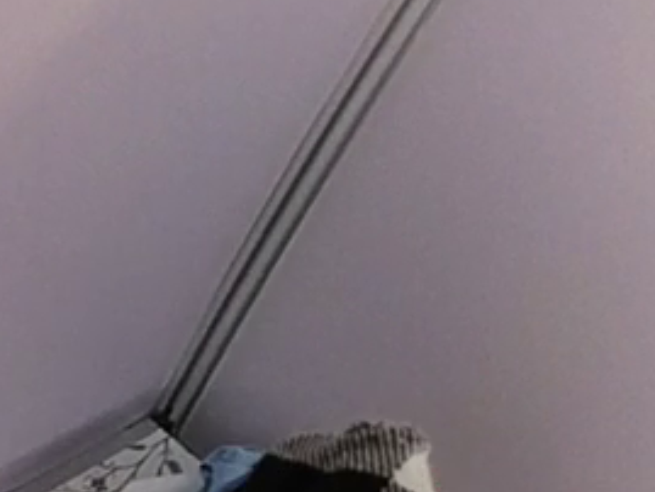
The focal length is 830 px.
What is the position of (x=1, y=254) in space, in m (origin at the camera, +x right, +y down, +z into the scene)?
(-0.183, 0.003, 0.443)

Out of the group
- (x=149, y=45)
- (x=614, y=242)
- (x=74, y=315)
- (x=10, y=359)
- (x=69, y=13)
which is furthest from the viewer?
(x=614, y=242)

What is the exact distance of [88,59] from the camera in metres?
0.41

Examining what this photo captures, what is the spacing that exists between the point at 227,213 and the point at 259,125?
0.09m

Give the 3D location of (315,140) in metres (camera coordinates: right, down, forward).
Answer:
(-0.011, -0.096, 0.750)

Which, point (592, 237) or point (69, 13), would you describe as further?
point (592, 237)

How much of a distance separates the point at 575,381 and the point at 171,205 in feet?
1.26

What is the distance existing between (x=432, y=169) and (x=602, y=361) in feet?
0.75

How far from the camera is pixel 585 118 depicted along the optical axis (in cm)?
68.1

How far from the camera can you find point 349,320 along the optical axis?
788 mm

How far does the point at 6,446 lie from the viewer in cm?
58.7

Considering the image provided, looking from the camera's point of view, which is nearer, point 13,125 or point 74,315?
point 13,125

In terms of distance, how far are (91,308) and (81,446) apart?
20.2cm

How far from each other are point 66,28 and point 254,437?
555 mm

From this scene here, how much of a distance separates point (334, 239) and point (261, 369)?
0.513ft

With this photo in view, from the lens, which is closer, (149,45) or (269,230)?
(149,45)

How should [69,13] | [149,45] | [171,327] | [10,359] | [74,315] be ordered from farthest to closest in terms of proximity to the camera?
[171,327], [74,315], [10,359], [149,45], [69,13]

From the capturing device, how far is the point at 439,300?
75.2 centimetres

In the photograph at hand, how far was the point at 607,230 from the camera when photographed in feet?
2.25

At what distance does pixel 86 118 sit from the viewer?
17.41 inches

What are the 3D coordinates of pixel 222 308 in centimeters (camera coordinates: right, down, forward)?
(-10.3, 6.0, 80.7)

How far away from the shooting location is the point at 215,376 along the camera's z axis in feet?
2.79

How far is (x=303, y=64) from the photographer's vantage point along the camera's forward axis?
2.108 ft
